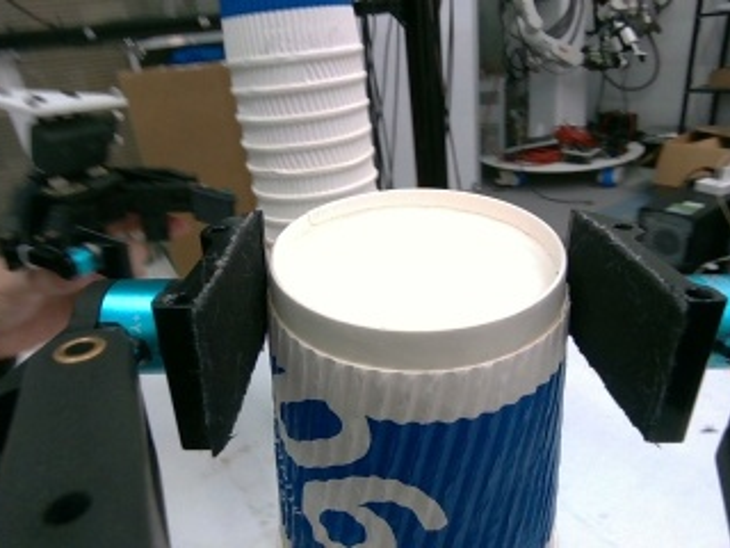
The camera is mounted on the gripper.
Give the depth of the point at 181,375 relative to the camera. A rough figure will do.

Somewhere near 0.07 metres.

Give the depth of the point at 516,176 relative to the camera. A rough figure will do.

Somewhere near 3.05 metres.

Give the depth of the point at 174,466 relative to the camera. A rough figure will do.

Somewhere near 0.38 metres.

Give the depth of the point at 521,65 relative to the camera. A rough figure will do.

Somewhere near 2.99 metres.

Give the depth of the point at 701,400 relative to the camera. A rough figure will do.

Somewhere near 0.38 metres.

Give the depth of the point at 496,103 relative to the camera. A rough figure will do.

Somewhere near 3.05 metres.

